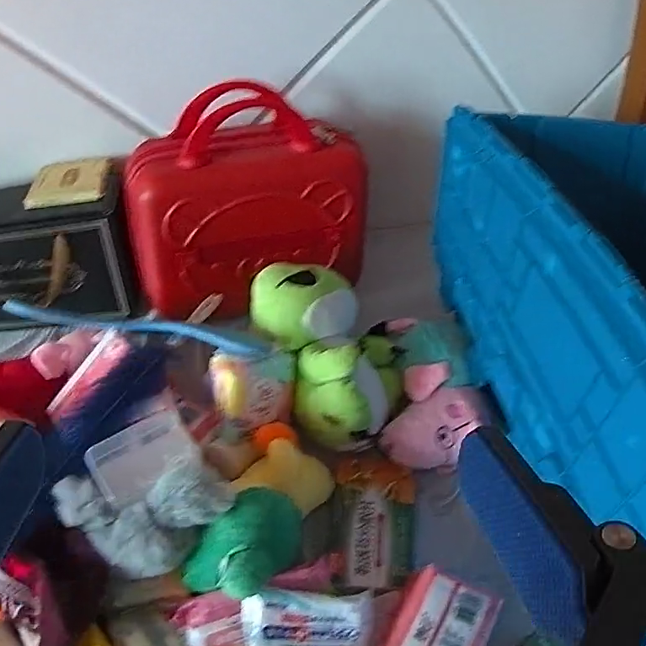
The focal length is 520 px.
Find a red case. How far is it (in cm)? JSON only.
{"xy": [217, 201], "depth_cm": 58.1}
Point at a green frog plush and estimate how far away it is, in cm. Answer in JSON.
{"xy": [349, 384], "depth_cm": 46.9}
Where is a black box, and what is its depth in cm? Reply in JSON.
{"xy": [68, 258], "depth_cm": 63.5}
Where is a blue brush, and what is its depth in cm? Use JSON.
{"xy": [232, 342], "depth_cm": 48.0}
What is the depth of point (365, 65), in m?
0.688
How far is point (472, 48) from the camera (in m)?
0.688
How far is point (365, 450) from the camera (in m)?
0.519
